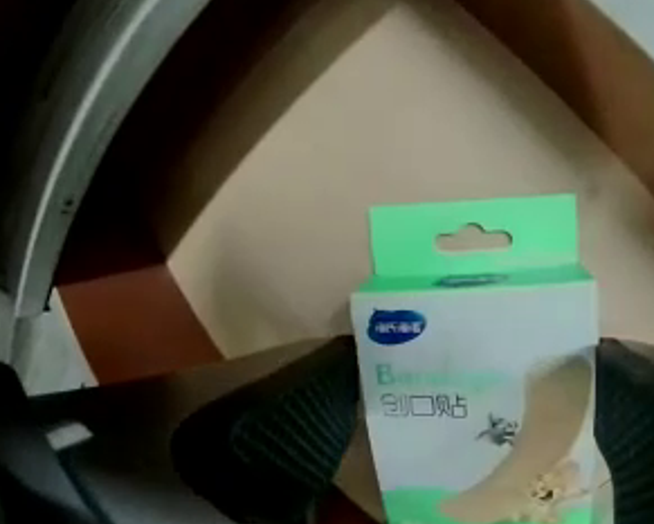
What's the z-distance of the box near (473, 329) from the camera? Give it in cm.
It's 8.1 centimetres away.

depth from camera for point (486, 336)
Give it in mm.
80 millimetres, roughly.

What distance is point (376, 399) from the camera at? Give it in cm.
It's about 9.8 centimetres away.

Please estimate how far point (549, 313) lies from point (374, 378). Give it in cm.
5.1 centimetres or so.

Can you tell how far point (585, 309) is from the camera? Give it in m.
Somewhere near 0.068 metres.

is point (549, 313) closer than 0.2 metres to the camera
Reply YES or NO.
YES

